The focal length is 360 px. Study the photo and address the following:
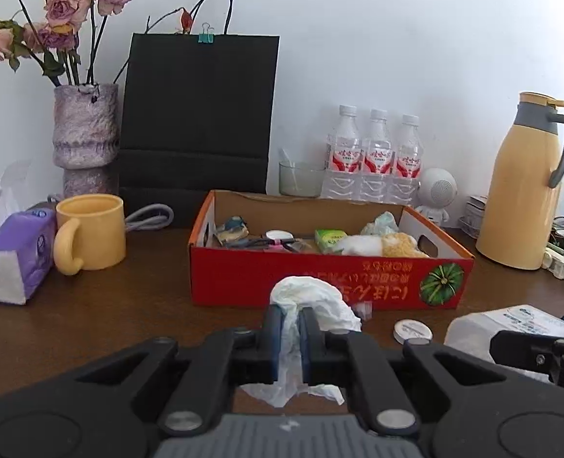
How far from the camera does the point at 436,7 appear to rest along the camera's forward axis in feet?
1.966

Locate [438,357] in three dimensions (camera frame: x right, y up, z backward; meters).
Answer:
(0.041, -0.034, -0.085)

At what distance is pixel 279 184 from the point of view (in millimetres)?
663

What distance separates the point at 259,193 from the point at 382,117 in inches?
10.78

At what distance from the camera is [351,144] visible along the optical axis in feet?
2.112

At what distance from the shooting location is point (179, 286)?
0.420 metres

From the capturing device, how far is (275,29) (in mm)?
610

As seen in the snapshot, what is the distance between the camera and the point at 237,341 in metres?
0.098

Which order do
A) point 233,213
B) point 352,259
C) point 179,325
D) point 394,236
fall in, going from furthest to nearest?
point 233,213, point 394,236, point 352,259, point 179,325

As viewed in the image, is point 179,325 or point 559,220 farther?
point 559,220

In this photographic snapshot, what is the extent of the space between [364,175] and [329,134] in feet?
0.344

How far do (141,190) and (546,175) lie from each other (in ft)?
2.268

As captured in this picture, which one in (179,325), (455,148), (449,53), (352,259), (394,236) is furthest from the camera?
(455,148)

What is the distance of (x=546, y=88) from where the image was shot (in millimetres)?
659

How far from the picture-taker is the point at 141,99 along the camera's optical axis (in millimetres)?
541

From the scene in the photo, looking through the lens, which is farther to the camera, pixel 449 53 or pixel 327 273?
pixel 449 53

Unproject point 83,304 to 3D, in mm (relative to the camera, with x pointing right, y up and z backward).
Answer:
(-218, -83, -352)

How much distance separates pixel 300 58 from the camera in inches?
24.90

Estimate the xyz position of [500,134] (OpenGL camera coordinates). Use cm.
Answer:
(49.2, 21.4, -69.7)

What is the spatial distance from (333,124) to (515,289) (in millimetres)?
446

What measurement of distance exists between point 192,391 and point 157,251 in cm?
46.3

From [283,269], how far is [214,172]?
0.274 m

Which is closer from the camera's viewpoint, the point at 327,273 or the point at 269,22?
the point at 327,273
